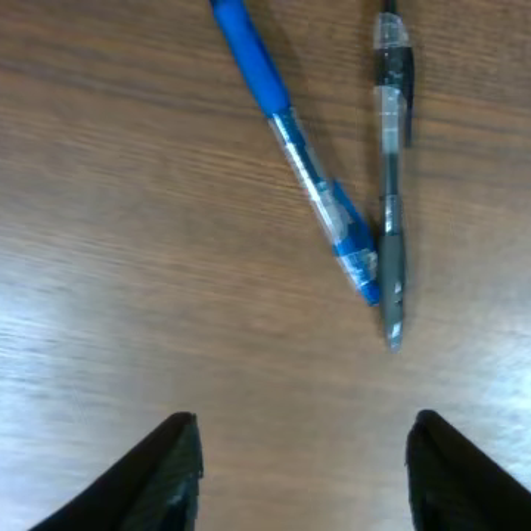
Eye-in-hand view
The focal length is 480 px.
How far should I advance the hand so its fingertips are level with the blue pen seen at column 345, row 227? 4.4 in.
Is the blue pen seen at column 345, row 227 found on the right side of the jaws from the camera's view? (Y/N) Y.
